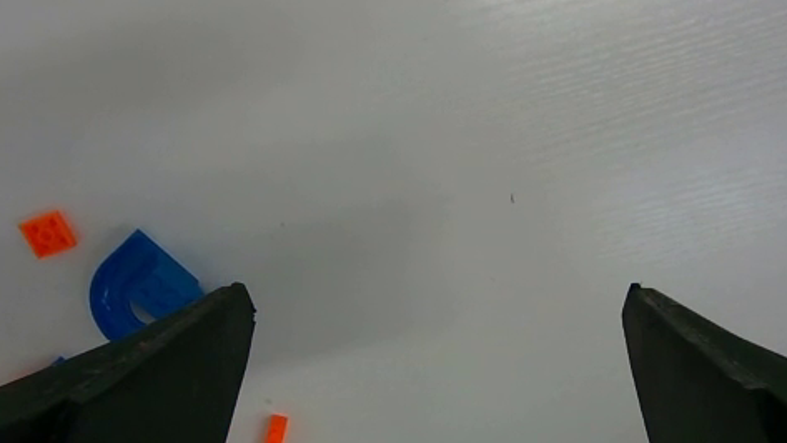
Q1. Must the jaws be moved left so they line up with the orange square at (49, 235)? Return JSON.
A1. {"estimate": true}

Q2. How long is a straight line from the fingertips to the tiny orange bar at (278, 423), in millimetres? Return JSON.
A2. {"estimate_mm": 188}

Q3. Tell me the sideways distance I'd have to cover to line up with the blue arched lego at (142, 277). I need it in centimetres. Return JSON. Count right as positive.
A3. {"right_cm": -12.4}

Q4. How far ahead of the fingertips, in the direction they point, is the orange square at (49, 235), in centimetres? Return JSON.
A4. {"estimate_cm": 8.5}

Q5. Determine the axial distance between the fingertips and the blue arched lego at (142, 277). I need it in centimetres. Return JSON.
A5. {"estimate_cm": 7.1}

